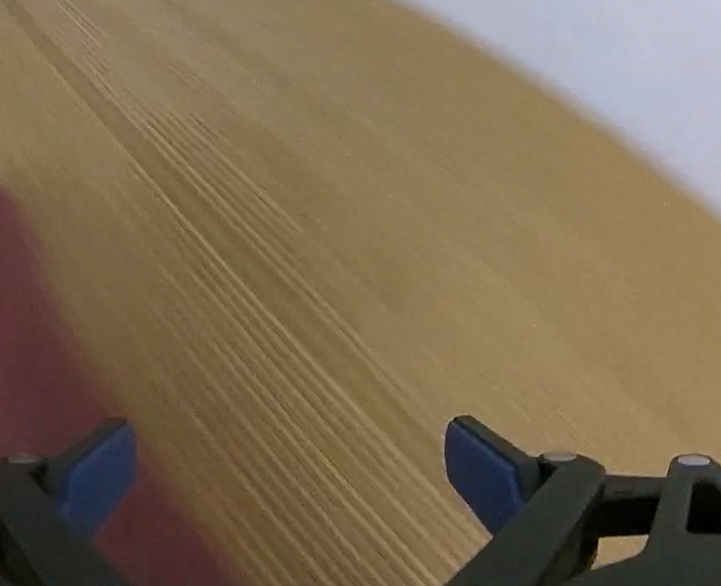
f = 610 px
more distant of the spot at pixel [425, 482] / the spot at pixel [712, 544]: The spot at pixel [425, 482]
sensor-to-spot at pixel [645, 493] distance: 9.1cm
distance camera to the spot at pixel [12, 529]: 6.8cm
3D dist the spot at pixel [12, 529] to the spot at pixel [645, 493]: 9.7cm
